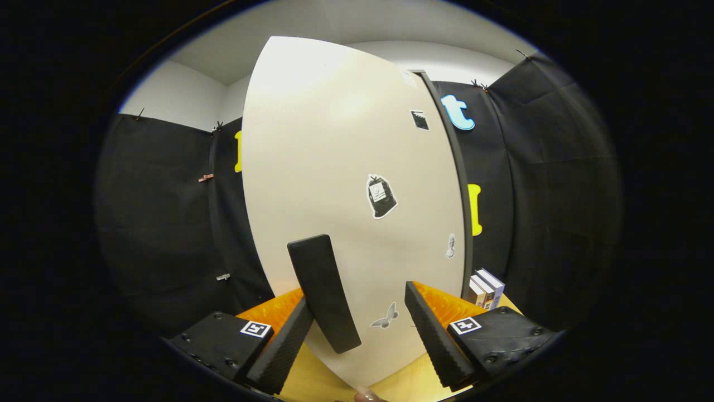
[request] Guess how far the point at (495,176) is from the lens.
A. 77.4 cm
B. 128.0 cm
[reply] A
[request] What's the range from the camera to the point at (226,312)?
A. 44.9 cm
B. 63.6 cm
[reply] B
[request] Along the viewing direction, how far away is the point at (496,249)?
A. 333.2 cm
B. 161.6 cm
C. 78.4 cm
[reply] C
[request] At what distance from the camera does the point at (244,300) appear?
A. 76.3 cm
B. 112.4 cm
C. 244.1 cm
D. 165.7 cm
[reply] A
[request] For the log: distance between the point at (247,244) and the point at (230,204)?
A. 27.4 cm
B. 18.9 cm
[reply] A
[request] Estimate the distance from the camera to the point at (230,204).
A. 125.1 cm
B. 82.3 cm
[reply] B
